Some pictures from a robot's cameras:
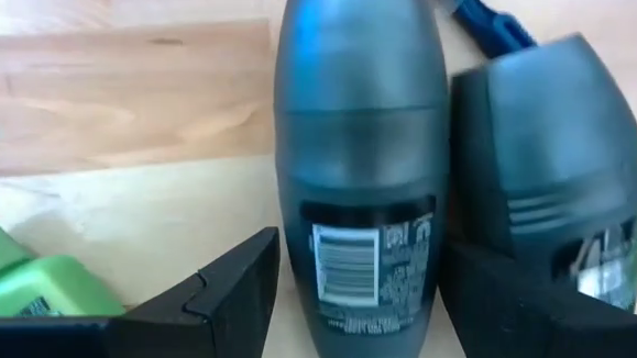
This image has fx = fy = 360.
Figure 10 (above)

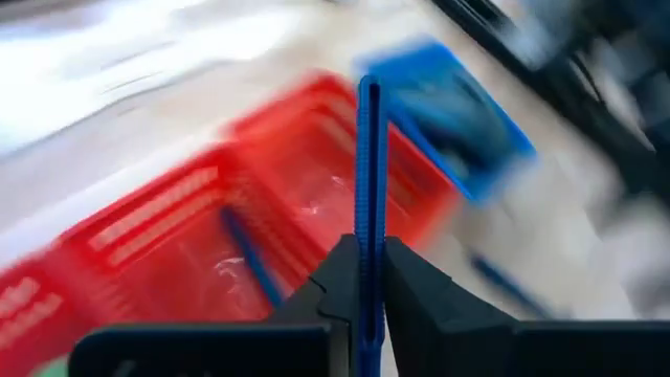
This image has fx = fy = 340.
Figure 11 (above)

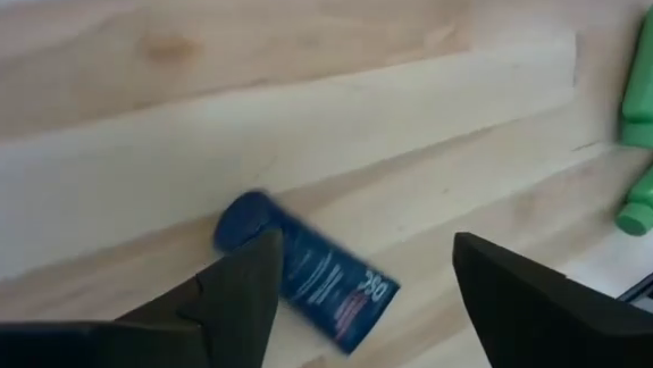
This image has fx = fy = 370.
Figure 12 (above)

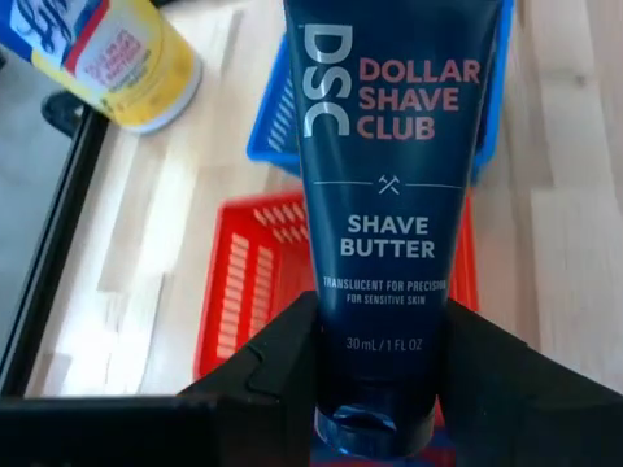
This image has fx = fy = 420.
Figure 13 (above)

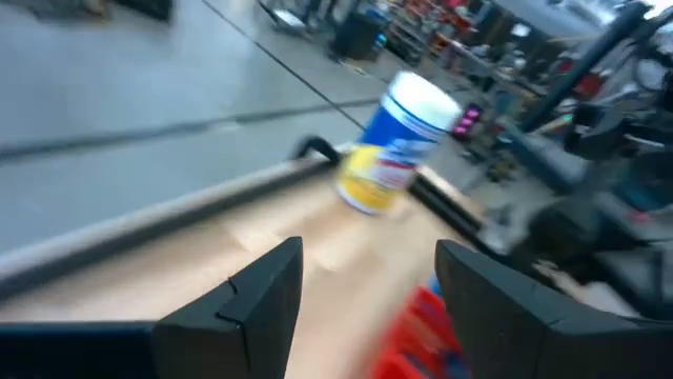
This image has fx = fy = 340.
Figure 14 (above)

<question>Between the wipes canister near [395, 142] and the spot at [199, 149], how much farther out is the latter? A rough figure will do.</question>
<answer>About 54 inches</answer>
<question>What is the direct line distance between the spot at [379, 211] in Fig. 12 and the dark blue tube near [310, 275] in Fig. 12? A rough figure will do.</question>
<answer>About 2 inches</answer>
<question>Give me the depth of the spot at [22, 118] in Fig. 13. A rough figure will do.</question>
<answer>About 96 inches</answer>
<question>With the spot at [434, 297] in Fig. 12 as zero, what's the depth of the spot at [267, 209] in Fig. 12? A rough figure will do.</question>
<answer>About -3 inches</answer>
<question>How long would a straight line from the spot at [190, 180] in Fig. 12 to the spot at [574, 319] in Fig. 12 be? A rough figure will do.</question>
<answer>About 5 inches</answer>
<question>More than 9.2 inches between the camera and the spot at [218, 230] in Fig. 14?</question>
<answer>Yep</answer>
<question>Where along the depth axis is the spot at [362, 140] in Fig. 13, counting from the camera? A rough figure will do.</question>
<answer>About 3 inches</answer>
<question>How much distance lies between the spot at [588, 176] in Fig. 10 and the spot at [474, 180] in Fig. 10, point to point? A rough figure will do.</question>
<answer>About 1 inch</answer>
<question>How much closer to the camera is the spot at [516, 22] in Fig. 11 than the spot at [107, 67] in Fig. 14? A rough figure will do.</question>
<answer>61 inches</answer>
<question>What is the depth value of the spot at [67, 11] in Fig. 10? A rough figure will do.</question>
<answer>About 4 inches</answer>
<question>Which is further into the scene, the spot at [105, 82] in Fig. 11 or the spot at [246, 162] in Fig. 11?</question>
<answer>The spot at [105, 82] in Fig. 11</answer>
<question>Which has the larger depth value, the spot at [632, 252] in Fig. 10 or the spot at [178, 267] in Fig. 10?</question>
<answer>The spot at [178, 267] in Fig. 10</answer>
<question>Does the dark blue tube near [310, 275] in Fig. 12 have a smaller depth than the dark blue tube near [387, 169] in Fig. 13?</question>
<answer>Nope</answer>
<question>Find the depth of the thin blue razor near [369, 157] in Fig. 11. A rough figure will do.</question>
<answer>About 4 inches</answer>
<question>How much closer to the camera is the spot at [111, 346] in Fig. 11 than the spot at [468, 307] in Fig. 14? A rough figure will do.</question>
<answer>2 inches</answer>
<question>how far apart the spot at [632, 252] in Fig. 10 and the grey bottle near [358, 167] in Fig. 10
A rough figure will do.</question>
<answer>About 3 inches</answer>
